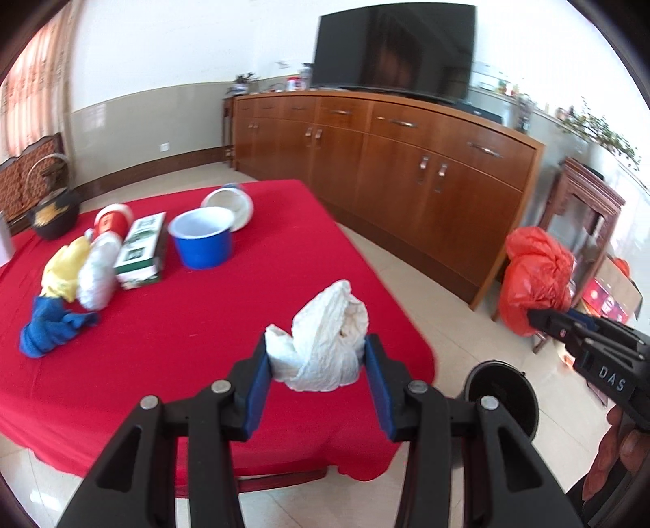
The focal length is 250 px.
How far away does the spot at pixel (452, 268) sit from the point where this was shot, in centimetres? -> roughly 99.1 cm
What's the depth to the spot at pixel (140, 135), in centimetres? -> roughly 171.3 cm
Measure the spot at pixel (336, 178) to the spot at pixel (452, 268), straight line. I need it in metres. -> roughly 0.784 m
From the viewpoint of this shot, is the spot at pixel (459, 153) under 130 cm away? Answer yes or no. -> yes
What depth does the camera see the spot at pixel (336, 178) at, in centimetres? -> roughly 131.7 cm
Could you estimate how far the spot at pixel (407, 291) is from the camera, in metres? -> roughly 1.016 m
